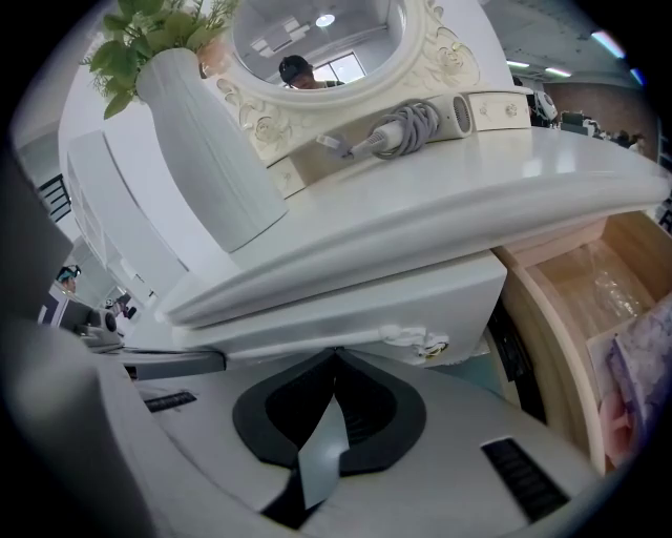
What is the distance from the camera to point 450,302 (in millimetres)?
81

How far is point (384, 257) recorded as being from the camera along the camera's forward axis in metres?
0.065

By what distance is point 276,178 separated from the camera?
0.984ft

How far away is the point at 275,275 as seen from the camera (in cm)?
7.9

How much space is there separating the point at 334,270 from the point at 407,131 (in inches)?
7.32

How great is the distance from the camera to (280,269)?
0.078 m

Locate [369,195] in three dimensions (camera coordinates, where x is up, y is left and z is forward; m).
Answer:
(0.051, -0.023, 0.106)

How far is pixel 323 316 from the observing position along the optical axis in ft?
0.336

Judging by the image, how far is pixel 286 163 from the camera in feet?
0.933

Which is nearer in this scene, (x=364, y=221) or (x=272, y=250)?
(x=364, y=221)

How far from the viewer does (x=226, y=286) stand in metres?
0.093

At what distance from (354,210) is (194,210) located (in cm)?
15.7

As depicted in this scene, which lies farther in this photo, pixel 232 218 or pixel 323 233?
pixel 232 218

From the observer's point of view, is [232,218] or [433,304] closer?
[433,304]

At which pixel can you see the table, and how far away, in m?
(453, 206), 0.052 m

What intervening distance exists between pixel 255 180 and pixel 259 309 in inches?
4.53

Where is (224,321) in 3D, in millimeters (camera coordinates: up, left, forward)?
(-47, 99, 119)

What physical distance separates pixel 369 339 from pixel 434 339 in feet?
0.156
